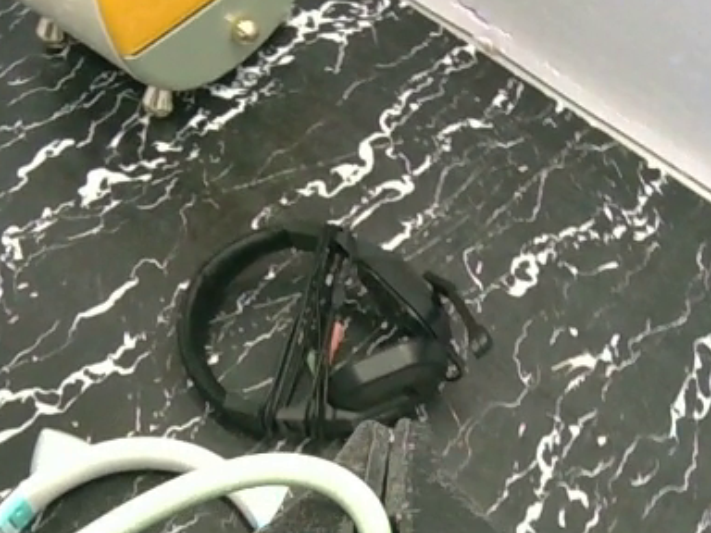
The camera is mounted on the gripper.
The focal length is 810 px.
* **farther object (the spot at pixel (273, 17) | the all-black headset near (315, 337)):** spot at pixel (273, 17)
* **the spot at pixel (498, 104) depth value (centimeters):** 74
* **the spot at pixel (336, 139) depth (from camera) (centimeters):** 71
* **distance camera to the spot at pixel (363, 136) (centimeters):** 71
